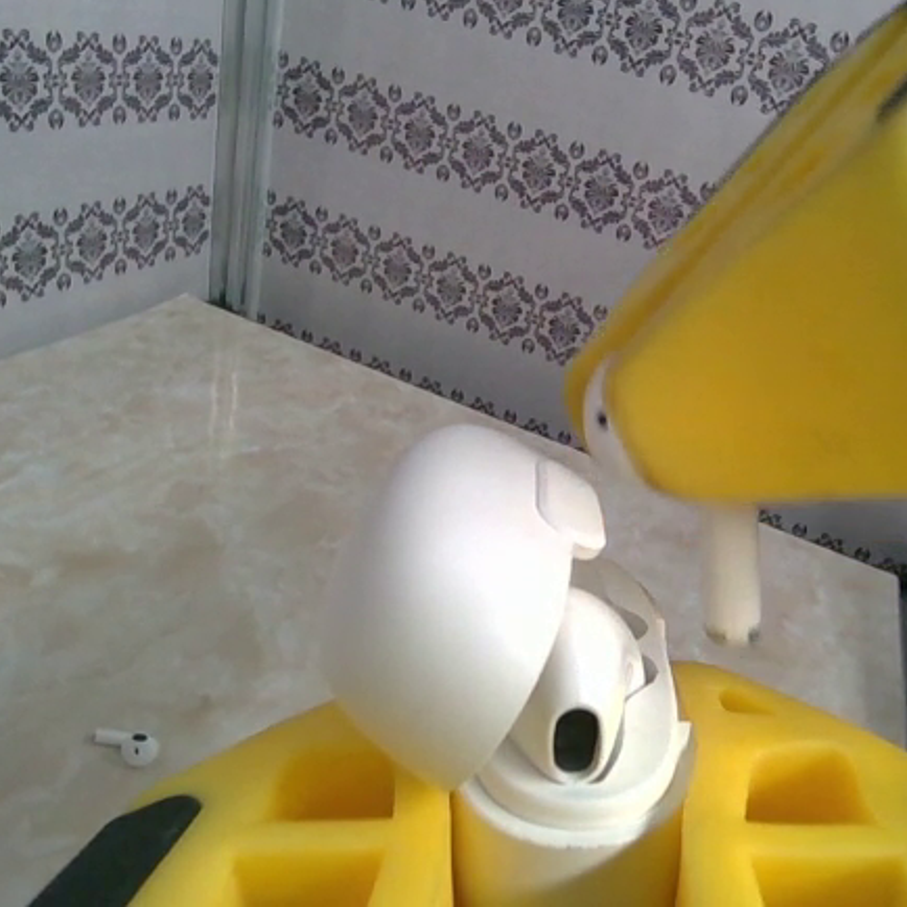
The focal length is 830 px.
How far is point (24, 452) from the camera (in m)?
0.542
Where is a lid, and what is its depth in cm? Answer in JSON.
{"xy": [450, 584], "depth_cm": 5.9}
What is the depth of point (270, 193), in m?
0.822
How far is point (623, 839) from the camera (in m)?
0.060
